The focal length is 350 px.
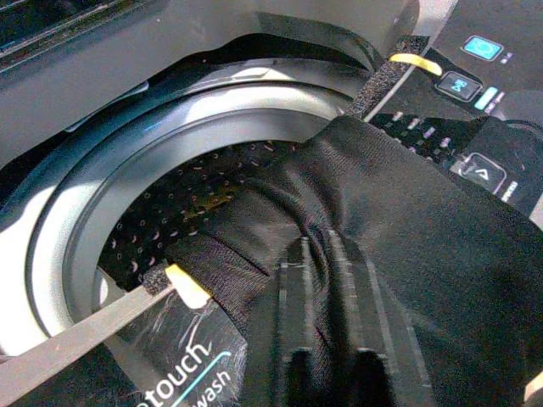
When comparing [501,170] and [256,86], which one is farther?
[256,86]

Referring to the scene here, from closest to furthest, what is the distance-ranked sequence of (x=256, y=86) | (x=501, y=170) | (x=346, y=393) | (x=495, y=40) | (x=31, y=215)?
(x=346, y=393) < (x=501, y=170) < (x=495, y=40) < (x=31, y=215) < (x=256, y=86)

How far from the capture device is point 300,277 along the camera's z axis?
0.087 meters

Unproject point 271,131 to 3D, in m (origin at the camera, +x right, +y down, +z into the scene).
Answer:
(-0.006, -0.098, 0.481)

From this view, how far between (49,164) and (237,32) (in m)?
0.249

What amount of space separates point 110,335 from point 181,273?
0.027 meters

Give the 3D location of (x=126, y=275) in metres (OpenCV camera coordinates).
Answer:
(-0.204, 0.101, 0.473)

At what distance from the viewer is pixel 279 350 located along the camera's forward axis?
66 millimetres

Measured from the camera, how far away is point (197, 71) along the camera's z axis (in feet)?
1.371

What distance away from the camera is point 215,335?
0.100 metres

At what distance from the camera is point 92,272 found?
0.387 meters

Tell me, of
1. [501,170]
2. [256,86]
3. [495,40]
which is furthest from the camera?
[256,86]

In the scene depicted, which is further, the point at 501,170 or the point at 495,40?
the point at 495,40

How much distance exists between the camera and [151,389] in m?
0.097

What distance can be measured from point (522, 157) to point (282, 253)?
0.114 meters

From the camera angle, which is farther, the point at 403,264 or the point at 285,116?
the point at 285,116

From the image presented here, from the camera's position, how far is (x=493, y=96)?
16.2 centimetres

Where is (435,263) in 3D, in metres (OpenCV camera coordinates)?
(0.052, 0.020, 0.112)

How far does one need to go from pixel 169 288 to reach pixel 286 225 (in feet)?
0.139

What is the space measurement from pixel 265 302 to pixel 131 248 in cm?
43.1

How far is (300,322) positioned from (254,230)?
47 mm

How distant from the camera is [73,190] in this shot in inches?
14.22

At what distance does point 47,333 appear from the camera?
29.6 cm
